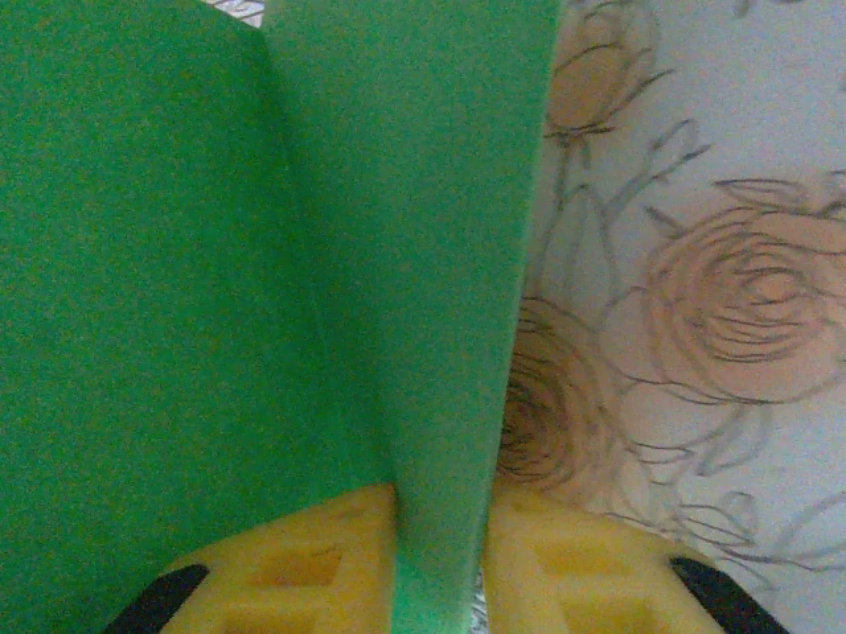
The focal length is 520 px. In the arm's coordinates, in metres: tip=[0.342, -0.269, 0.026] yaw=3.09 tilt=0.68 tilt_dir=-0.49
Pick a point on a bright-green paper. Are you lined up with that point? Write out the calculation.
Bright-green paper: pixel (262, 230)
Going straight down, the gripper lands at: (437, 506)
Error right in the image ~ -0.028 m
Error up in the image ~ 0.051 m
Image right, in the arm's axes = (cos(yaw), sin(yaw)) = (cos(3.09), sin(3.09)) = (-0.999, 0.052)
Image up, in the arm's axes = (-sin(yaw), cos(yaw)) = (-0.052, -0.999)
Move = error right * image right + error up * image up = -0.028 * (-0.999, 0.052) + 0.051 * (-0.052, -0.999) = (0.025, -0.052) m
Target = tip + move = (0.342, -0.269) + (0.025, -0.052) = (0.367, -0.321) m
Distance to move = sqrt(0.025**2 + (-0.052)**2) = 0.058 m
Lined up (within 0.02 m)? 0.058 >= 0.02, so no
